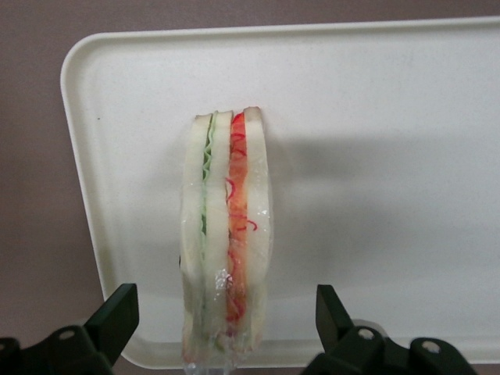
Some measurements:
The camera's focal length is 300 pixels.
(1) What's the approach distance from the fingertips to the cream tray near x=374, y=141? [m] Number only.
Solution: 0.067
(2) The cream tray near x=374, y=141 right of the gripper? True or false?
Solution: true
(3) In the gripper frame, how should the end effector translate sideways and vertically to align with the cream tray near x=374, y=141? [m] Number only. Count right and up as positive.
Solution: [0.100, 0.079]
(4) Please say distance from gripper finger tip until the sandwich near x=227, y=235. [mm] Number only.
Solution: 31
